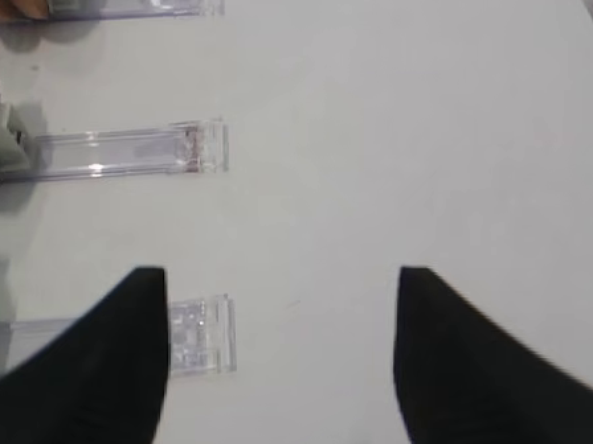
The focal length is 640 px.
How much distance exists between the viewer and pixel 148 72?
44.3 cm

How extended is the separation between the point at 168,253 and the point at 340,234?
0.10 m

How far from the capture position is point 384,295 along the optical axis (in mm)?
354

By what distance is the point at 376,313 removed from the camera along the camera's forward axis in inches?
13.71

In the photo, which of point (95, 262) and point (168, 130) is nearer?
point (95, 262)

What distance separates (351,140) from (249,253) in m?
0.10

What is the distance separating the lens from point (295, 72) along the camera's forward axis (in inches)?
17.58

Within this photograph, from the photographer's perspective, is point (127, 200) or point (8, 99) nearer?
point (127, 200)

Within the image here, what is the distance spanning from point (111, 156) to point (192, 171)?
53 millimetres

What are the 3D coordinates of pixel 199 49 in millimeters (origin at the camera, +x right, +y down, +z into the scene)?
(-70, -124, 457)

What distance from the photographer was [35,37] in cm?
45.9

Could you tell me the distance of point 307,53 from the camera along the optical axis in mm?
458

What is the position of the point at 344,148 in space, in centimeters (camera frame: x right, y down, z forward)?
(3.1, -4.7, 41.0)

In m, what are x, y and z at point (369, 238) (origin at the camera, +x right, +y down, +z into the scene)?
(0.042, 0.009, 0.374)

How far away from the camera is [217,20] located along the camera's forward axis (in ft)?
1.56

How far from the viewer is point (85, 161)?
399 millimetres

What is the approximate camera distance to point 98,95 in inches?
16.91

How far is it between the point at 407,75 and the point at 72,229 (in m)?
0.24

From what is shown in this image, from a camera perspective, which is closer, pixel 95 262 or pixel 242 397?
pixel 242 397

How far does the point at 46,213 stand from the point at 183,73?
13.6 cm

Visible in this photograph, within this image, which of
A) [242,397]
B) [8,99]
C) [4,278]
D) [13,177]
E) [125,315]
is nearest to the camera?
[125,315]

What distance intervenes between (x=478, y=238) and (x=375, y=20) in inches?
7.73

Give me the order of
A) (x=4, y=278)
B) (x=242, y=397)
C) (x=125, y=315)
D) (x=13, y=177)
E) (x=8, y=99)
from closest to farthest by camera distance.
(x=125, y=315), (x=242, y=397), (x=4, y=278), (x=13, y=177), (x=8, y=99)
